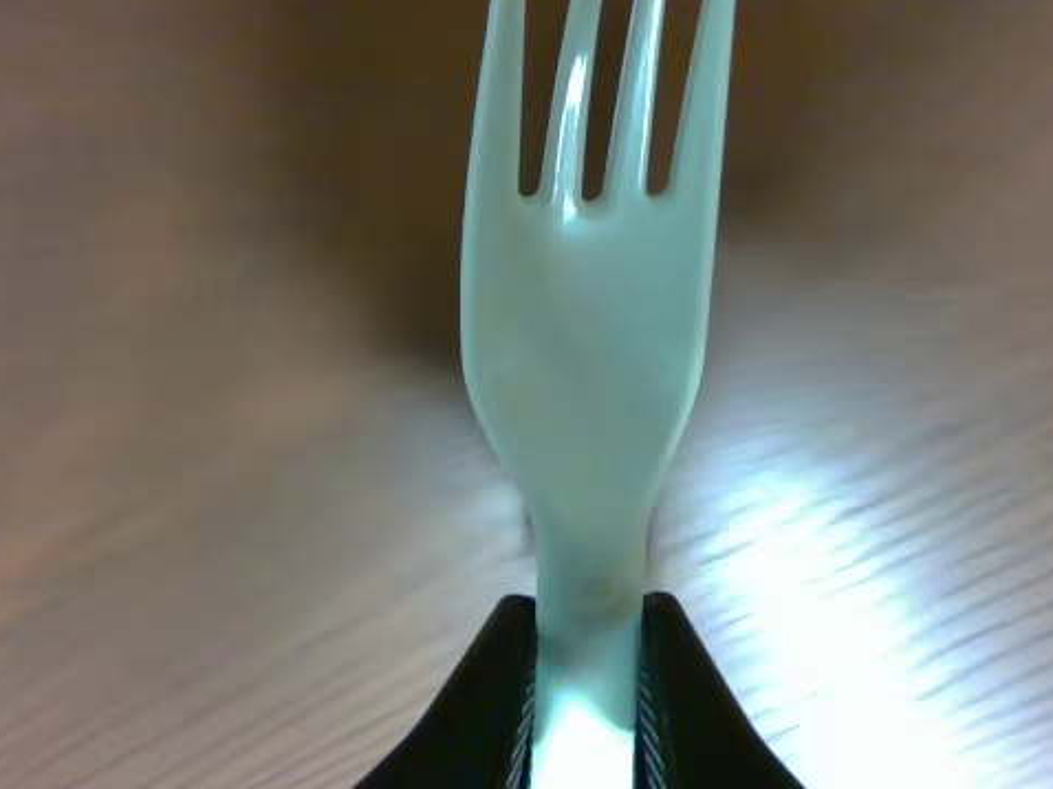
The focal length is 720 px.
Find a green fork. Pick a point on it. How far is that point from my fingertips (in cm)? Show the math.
Where the fingertips would meet: pixel (580, 651), depth ≈ 9.5 cm
Green fork: pixel (584, 272), depth ≈ 8.6 cm
Forward = object depth − fingertip depth = 8.6 − 9.5 = -0.9 cm
Right of the fingertips ≈ 0.1 cm
Down from the fingertips ≈ -4.9 cm
Total distance = √(forward² + right² + down²) = √((-0.9)² + 0.1² + (-4.9)²) = 5.0 cm
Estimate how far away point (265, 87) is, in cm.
8.1
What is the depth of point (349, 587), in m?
0.112
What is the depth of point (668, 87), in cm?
7.8
